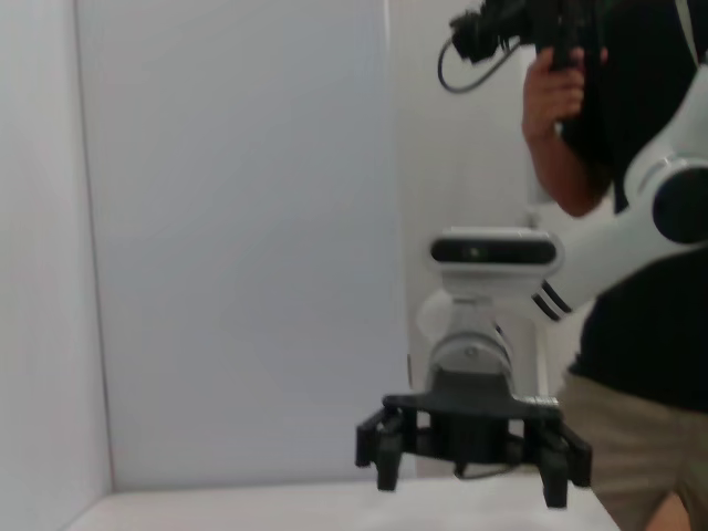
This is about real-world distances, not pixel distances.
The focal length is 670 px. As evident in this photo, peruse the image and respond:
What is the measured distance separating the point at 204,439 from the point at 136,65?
47.5 cm

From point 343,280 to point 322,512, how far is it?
0.27m

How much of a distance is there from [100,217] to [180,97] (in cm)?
18.2

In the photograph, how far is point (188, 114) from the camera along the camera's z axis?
83.5cm

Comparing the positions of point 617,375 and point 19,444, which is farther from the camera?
point 617,375

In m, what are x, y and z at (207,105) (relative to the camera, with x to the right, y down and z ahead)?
(-0.171, -0.200, 0.831)

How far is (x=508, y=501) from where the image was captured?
72.5cm

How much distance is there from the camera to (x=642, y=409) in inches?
34.15

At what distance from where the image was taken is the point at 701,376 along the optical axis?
0.82m

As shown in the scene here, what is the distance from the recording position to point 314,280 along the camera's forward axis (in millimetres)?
824

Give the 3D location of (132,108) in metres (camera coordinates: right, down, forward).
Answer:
(-0.267, -0.199, 0.845)

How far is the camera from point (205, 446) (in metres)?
0.86

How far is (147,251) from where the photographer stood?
85.2cm

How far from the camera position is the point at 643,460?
876 mm

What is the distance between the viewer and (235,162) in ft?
2.72

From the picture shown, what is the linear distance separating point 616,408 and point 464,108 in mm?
915

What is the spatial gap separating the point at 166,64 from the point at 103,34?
90 millimetres

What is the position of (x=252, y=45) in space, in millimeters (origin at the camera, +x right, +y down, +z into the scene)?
(-113, -269, 819)

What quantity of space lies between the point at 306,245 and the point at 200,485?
333 millimetres
